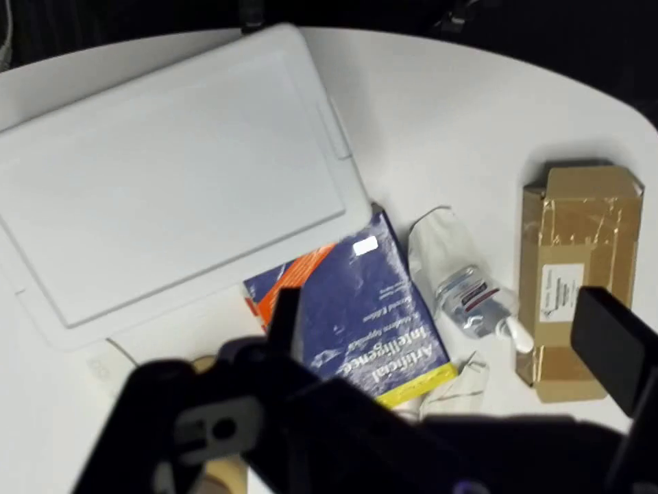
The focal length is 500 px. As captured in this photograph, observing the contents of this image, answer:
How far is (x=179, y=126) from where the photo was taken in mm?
451

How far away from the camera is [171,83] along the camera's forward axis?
1.444 feet

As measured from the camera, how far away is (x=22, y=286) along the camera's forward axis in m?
0.463

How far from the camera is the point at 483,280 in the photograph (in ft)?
1.954

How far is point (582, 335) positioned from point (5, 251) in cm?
47.5

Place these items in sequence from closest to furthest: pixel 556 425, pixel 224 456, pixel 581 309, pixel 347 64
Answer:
pixel 556 425, pixel 224 456, pixel 581 309, pixel 347 64

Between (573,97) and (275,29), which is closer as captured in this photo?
(275,29)

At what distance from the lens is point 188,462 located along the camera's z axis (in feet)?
0.357

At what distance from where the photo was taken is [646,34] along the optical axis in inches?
57.63

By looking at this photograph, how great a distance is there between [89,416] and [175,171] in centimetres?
36.3

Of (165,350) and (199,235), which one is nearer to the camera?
(199,235)

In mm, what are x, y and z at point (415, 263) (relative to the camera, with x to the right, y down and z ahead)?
(110, 21, 639)

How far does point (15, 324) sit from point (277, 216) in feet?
1.154

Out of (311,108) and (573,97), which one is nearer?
(311,108)

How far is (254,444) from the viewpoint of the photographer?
117mm

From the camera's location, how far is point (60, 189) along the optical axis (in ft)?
1.477

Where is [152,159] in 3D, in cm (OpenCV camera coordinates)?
(-15.8, -7.8, 45.4)

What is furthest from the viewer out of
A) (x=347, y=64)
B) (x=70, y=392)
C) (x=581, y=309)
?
(x=70, y=392)

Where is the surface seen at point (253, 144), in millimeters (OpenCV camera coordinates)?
(-69, -94, 464)

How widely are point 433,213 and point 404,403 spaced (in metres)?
0.243

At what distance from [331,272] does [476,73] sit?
0.294 m

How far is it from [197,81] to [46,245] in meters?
0.200

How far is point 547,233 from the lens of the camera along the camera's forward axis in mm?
608
